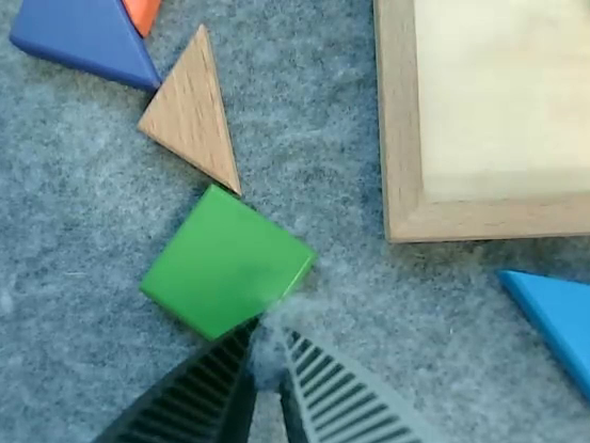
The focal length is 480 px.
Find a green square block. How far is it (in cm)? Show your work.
Pixel: (226, 277)
Edge pixels: (188, 324), (265, 219)
Span in the image = √((265 - 188)² + (324 - 219)²) = 130 px
Actual span ≈ 3.5 cm
Distance = focal length × actual span / span in the image = 480 × 3.5 / 130 = 12.9 cm
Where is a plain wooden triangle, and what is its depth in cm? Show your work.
Pixel: (194, 114)
Edge pixels: (138, 127), (223, 109)
Span in the image = √((223 - 138)² + (127 - 109)²) = 87 px
Actual span ≈ 2.5 cm
Distance = focal length × actual span / span in the image = 480 × 2.5 / 87 = 13.8 cm
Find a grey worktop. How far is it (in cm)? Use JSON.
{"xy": [31, 320], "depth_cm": 14.1}
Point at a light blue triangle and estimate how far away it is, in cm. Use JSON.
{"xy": [575, 320], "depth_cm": 12.3}
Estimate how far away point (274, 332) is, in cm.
11.6
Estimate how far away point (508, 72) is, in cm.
13.6
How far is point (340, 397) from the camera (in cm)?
9.1
